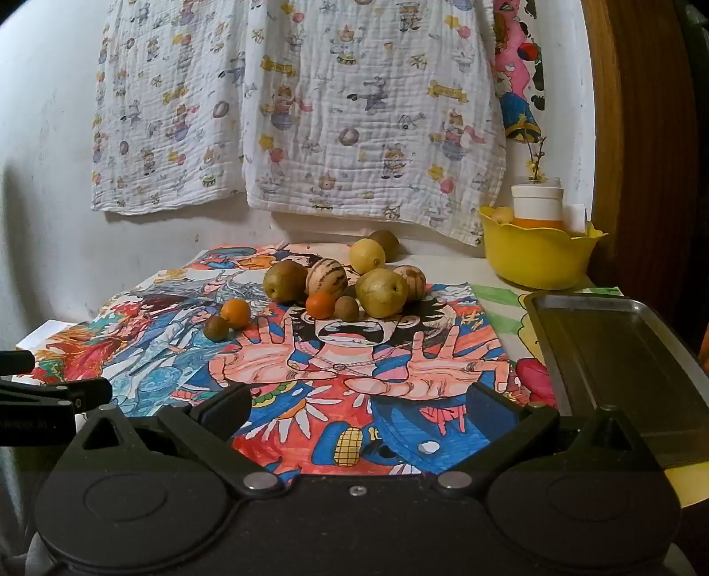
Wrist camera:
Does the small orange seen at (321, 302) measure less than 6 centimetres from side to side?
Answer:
Yes.
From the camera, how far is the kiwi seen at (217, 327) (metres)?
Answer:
0.315 metres.
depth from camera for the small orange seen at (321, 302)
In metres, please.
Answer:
0.367 metres.
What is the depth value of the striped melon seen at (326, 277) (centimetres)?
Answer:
38.9 centimetres.
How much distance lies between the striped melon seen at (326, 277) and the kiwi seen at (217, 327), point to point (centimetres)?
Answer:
14.0 centimetres.
